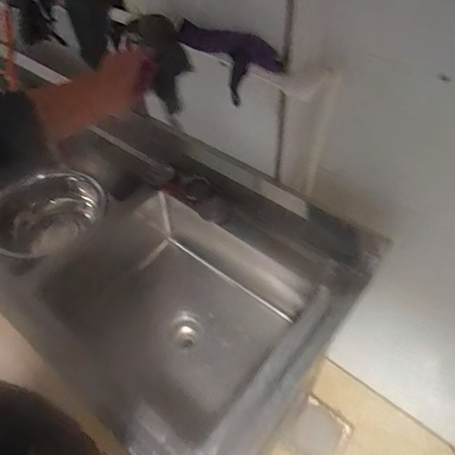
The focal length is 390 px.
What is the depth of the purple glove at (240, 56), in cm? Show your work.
Opposite edges: (177, 30), (240, 103)
Physical span ≈ 18.3 cm
Apparent span = √((240 − 177)² + (103 − 30)²) = 96 px
Depth = focal length × physical span / apparent span = 390 × 18.3 / 96 = 74.3 cm
